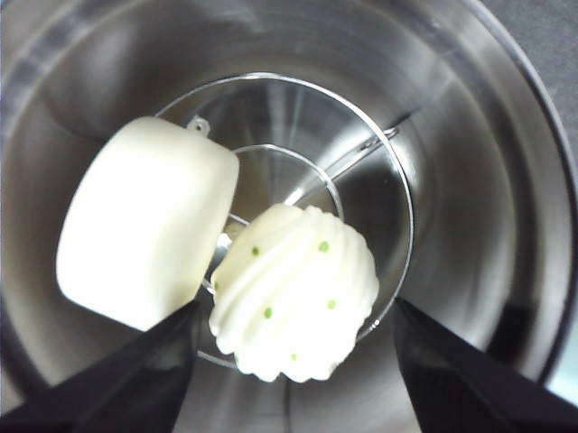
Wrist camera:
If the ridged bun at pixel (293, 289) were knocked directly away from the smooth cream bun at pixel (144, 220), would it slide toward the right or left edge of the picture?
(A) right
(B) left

A

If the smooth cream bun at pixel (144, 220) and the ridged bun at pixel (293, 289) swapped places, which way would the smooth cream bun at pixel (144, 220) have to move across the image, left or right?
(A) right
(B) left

A

